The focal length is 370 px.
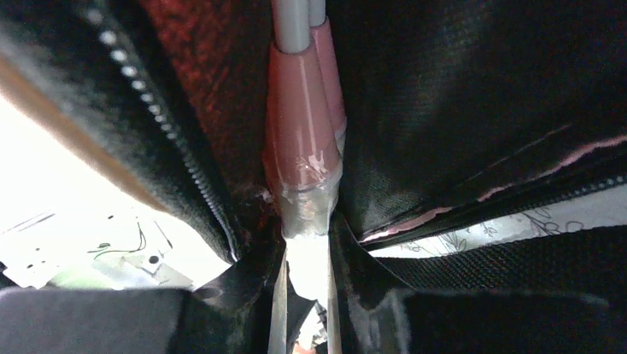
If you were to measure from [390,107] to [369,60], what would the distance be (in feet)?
0.05

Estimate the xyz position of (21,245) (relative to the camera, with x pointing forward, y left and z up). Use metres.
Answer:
(0.445, 0.357, -0.083)

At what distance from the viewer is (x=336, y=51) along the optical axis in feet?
0.32

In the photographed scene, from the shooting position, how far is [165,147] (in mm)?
72

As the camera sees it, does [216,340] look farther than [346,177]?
No

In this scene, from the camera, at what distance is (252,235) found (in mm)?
117

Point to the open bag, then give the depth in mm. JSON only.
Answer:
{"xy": [458, 89], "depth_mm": 92}

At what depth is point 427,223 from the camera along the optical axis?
127 mm

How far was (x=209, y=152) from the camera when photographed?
0.08 metres

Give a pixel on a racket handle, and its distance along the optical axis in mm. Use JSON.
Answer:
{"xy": [304, 176], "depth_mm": 109}

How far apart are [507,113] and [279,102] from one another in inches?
2.27

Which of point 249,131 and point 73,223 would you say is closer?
point 249,131

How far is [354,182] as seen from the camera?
4.95 inches

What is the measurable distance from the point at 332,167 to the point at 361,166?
0.01 meters

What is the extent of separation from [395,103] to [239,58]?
4.5 centimetres

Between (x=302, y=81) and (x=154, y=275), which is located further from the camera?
(x=154, y=275)

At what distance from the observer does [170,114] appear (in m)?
0.07

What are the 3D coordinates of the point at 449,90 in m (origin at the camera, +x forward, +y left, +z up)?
(0.093, -0.035, 0.022)

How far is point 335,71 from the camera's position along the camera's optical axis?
0.10 m
